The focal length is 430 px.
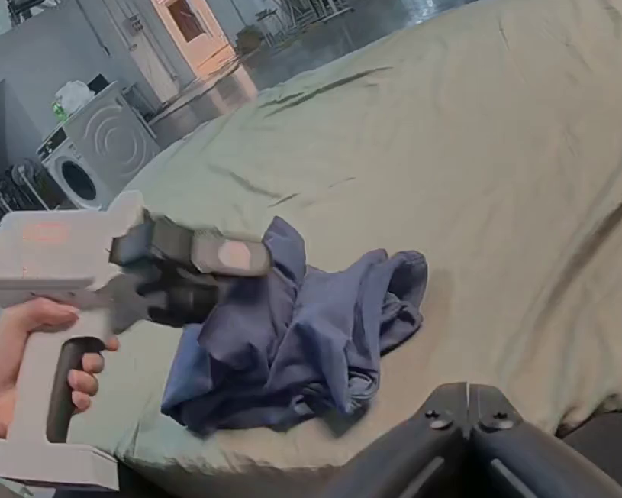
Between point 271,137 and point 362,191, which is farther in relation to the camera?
point 271,137

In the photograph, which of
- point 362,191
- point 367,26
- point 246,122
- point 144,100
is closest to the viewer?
point 362,191

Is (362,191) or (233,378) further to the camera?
(362,191)

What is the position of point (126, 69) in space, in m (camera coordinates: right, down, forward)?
(-3.560, -3.032, 7.237)

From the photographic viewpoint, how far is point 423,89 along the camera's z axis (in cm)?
68.0

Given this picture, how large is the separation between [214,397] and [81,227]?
17.4 centimetres

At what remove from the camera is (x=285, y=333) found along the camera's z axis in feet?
1.09

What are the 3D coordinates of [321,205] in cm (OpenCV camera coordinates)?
(1.3, -5.7, 57.2)

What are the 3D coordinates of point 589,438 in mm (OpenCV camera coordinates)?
(148, 115, 198)

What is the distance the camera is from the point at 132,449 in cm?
44.3

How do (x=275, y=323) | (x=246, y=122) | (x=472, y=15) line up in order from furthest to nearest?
(x=246, y=122) > (x=472, y=15) > (x=275, y=323)

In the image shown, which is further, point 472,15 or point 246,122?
point 246,122

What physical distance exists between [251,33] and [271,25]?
1.249ft

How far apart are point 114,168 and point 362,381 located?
2.95m

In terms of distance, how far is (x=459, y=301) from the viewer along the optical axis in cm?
32.9

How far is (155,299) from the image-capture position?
0.32 metres

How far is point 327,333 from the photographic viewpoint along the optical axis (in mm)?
308

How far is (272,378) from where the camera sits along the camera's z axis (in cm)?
33.2

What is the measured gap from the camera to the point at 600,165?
1.091 ft

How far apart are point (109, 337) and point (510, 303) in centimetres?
30.2

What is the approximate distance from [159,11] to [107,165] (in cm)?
570.1

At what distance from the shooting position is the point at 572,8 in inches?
24.91

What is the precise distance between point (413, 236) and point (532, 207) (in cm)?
12.1
